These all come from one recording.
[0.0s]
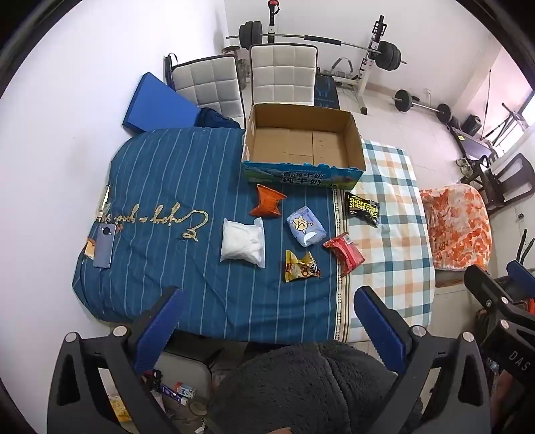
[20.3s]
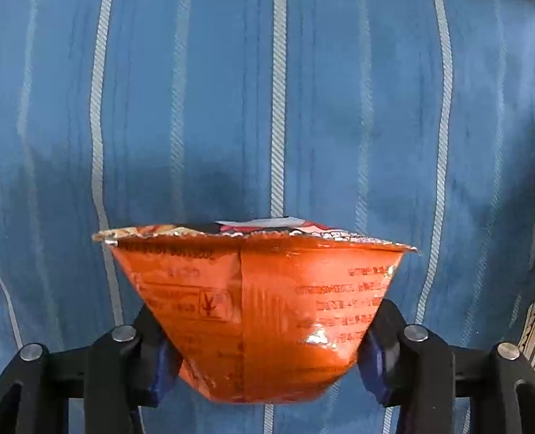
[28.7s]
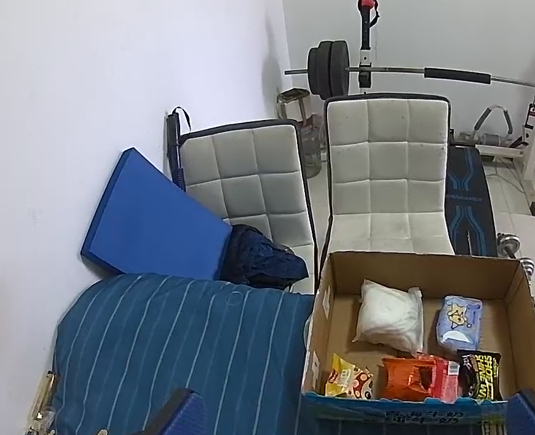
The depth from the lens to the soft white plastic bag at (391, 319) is 0.537m.
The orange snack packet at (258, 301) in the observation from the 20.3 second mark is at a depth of 0.073m.
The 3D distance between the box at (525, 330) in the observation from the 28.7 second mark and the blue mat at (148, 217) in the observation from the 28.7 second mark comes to 0.838m.
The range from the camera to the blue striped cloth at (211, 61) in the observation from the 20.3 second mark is 0.096m.
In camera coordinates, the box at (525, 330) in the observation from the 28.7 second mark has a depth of 0.447m.
